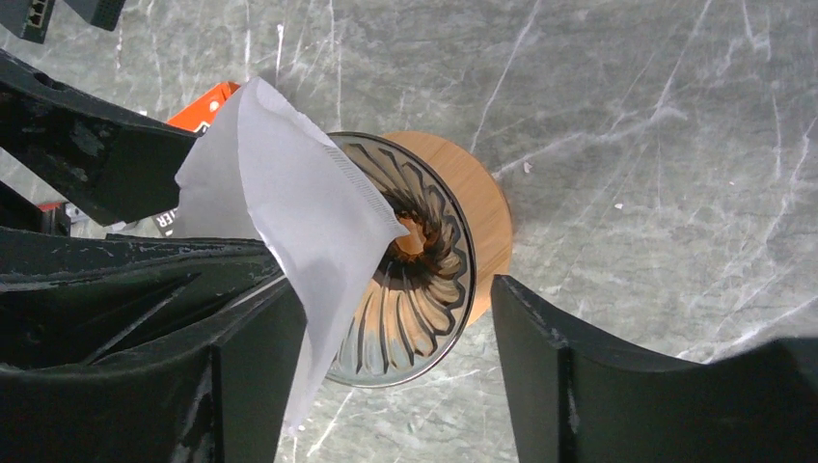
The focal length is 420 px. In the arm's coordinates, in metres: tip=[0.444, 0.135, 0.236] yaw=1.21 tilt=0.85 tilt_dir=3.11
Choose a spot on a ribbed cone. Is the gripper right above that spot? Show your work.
Ribbed cone: pixel (424, 260)
Where the gripper would land: (504, 231)
Offset right in the image ≈ -0.019 m
Offset up in the image ≈ -0.005 m
Image right, in the arm's axes = (cos(yaw), sin(yaw)) = (cos(1.21), sin(1.21)) = (0.353, 0.936)
Image up, in the arm's axes = (-sin(yaw), cos(yaw)) = (-0.936, 0.353)
Move = offset right × image right + offset up × image up = -0.019 × (0.353, 0.936) + (-0.005) × (-0.936, 0.353) = (-0.002, -0.020) m
Target = tip + move = (0.444, 0.135) + (-0.002, -0.020) = (0.442, 0.115) m
Length of the move = √((-0.002)² + (-0.020)²) = 0.02010 m
Lined up (within 0.02 m)? 0.02010 ≥ 0.02, so no
